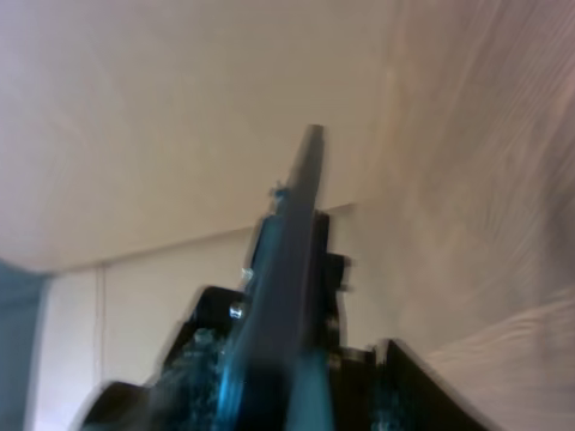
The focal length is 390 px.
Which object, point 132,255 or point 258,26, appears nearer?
point 258,26

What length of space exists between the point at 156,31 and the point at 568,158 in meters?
0.420

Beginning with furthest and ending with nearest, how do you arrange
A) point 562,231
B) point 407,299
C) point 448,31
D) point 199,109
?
point 407,299 > point 199,109 > point 448,31 > point 562,231

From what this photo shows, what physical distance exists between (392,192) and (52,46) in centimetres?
50.5

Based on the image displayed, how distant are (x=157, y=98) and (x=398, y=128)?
1.102 feet

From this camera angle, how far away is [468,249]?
453 mm

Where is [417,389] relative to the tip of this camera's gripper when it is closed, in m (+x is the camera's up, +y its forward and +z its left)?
(0.004, -0.029, -0.018)

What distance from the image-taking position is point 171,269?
0.949m

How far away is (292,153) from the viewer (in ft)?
2.272

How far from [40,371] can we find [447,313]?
0.887 metres

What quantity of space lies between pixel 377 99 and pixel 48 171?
51.3 cm

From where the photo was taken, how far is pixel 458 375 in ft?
1.901

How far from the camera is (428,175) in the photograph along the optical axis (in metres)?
0.505

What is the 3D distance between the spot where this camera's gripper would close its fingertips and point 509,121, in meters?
0.322

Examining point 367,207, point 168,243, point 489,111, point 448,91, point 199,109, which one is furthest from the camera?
point 168,243

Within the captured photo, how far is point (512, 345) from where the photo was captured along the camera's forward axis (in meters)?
0.414

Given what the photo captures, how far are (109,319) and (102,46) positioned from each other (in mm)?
681

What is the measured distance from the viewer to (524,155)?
1.051 ft

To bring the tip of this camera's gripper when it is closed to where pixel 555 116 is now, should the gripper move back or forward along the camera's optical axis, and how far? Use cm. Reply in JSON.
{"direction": "forward", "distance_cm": 18.3}

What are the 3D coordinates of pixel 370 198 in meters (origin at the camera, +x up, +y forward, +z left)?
(0.035, 0.779, -0.169)

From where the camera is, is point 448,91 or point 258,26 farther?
point 258,26

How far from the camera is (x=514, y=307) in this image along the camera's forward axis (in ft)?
1.281

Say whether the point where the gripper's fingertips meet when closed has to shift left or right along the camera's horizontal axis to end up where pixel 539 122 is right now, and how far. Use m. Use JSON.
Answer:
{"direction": "right", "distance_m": 0.195}

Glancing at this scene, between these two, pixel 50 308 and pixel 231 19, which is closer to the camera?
pixel 231 19

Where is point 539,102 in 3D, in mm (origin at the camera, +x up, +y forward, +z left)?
(88, 290, -196)

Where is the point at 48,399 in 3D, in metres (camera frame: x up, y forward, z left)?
(-0.406, 0.879, 0.526)

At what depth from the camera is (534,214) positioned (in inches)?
12.89
